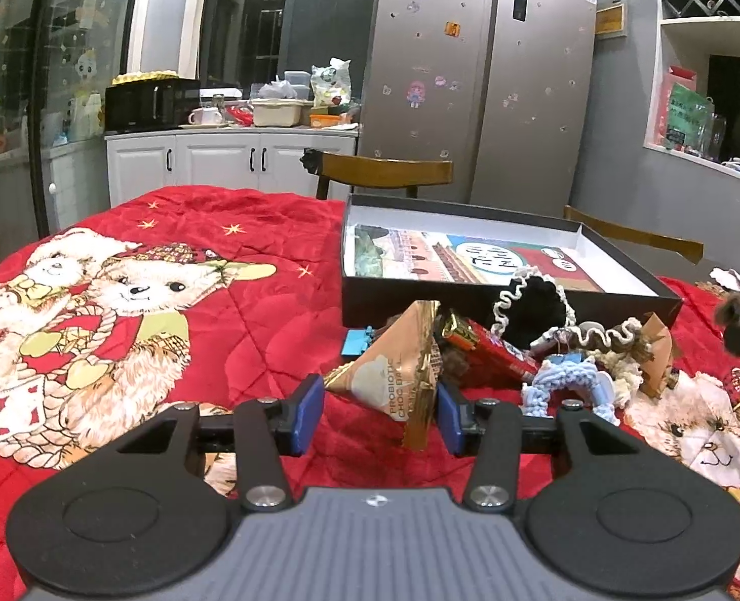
The spot at (193, 206) lies at roughly 471 mm from the camera.
The distance from the camera to the box at (485, 259) comes out to 380 mm.
The gold pyramid chocolate packet at (399, 372) and the box at (485, 259) sit about 270 mm from each other.
